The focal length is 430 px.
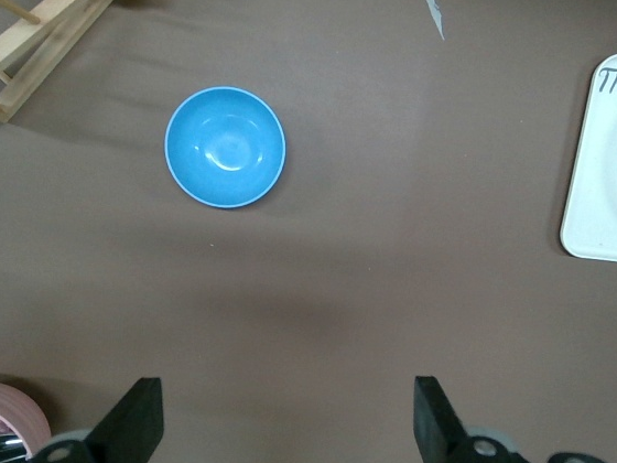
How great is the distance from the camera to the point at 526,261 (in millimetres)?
569

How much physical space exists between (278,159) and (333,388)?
12.63 inches

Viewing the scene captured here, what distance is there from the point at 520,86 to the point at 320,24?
0.869ft

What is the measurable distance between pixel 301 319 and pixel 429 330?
175mm

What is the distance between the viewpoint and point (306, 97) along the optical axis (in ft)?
1.717

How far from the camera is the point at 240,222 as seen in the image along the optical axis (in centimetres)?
54.6

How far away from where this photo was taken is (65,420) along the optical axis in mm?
581

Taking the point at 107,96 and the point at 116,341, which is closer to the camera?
the point at 107,96

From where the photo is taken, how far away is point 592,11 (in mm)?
520

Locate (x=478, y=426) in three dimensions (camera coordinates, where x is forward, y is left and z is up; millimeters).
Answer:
(605, -243, -278)

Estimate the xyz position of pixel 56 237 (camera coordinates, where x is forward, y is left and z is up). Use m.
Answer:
(0.540, 0.317, -0.008)

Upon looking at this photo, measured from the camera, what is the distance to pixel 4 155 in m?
0.521

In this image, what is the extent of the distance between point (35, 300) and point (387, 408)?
0.489 meters

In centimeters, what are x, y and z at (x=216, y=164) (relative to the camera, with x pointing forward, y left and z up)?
(51.7, 11.1, 8.1)

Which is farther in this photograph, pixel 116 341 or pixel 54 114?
pixel 116 341

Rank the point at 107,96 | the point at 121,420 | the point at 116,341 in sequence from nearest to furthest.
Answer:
the point at 121,420
the point at 107,96
the point at 116,341

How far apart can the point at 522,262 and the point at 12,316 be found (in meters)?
0.675

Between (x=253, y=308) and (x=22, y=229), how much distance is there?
1.003ft

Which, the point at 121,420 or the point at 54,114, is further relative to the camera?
the point at 54,114

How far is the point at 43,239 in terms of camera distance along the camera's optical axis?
1.772 feet

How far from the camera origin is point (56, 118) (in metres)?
0.516

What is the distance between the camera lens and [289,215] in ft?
1.795

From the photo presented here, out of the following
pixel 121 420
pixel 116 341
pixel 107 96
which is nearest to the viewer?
pixel 121 420
